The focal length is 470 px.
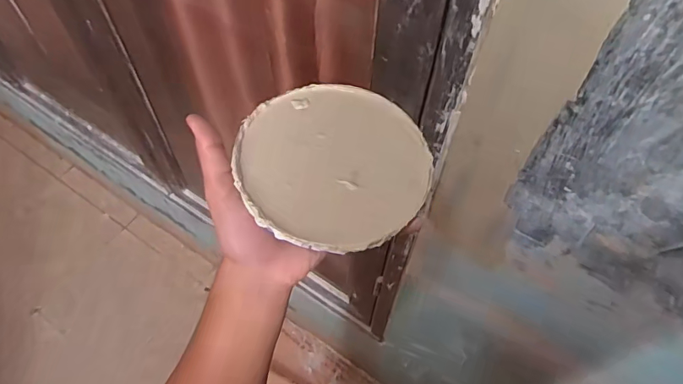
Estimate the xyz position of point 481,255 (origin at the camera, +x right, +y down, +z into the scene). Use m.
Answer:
(0.190, 0.085, 0.640)

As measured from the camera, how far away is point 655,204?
1.430 feet

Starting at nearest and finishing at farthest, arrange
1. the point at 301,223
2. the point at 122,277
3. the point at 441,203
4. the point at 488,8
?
the point at 301,223
the point at 488,8
the point at 441,203
the point at 122,277

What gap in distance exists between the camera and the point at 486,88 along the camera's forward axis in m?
0.46

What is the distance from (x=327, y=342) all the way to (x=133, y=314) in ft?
2.15

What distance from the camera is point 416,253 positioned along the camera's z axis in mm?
769

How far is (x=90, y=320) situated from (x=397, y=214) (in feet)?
5.03

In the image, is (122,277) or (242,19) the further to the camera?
(122,277)

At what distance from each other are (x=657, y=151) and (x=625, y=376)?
1.461 ft

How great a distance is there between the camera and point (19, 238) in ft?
5.55

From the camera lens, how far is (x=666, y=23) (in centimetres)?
32.7

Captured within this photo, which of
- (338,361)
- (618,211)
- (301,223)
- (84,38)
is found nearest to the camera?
(301,223)

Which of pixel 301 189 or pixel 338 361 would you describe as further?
pixel 338 361

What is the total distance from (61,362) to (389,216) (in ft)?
5.17

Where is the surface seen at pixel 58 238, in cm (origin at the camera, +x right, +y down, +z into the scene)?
(-102.7, 16.7, 171.4)

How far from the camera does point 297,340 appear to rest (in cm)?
150.9

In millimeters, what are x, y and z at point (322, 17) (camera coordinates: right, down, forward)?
(-37, -336, 910)

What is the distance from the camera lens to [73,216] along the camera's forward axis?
70.24 inches

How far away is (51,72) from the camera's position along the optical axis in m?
1.51

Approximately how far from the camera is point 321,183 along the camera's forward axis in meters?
0.35

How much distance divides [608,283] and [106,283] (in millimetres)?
1592

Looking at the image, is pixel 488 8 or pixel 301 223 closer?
pixel 301 223

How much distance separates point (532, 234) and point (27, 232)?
5.869 ft
